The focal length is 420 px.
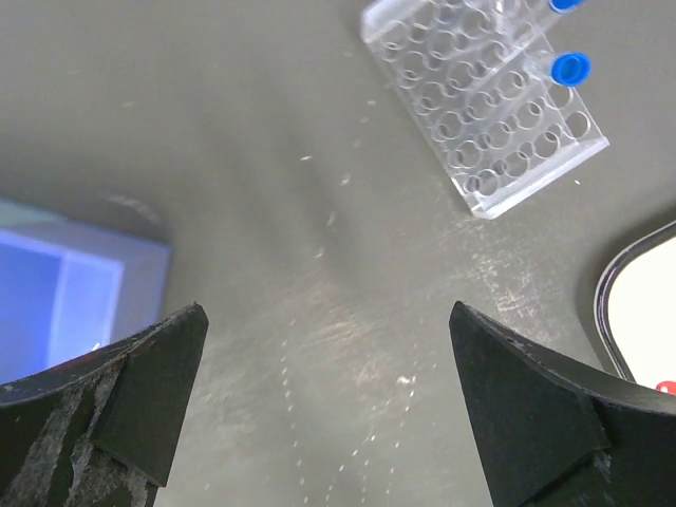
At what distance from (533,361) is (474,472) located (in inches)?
9.70

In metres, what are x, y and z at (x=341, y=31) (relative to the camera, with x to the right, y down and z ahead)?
(0.002, -0.139, 0.253)

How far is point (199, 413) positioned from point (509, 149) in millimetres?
278

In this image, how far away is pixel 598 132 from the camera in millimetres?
255

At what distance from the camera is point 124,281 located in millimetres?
214

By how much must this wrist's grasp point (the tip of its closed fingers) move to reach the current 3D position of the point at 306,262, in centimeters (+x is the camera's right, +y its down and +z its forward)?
(-1.7, -1.7, 12.7)

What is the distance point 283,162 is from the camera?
267 millimetres

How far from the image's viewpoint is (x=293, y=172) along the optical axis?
0.878 ft

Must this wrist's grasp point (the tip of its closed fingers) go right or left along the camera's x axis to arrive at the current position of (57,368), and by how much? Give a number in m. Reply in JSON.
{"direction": "left", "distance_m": 0.057}

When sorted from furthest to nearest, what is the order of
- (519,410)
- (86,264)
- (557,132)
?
(86,264) → (557,132) → (519,410)

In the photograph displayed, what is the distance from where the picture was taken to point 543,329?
0.907ft

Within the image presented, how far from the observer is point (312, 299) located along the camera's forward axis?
28.0 centimetres

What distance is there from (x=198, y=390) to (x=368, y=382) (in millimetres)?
121

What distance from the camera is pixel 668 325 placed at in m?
0.267

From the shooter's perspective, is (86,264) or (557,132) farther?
(86,264)

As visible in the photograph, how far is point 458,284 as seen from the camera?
0.900 ft

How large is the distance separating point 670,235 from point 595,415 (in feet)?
0.806

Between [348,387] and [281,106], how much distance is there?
193 mm

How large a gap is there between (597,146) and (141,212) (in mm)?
298

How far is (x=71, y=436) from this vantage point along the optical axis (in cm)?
7.3

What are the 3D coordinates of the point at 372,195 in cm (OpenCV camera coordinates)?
(2.2, -3.9, 26.8)

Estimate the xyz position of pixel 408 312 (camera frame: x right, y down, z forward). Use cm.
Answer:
(4.7, 3.7, 27.9)

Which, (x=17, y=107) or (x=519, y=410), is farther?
(x=17, y=107)

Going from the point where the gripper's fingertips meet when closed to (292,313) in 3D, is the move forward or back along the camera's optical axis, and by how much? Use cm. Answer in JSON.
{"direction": "forward", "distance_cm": 13.3}

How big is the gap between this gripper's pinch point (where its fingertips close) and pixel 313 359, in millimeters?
147

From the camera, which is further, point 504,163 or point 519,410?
point 504,163

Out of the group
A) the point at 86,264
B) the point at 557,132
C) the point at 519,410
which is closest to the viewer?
the point at 519,410
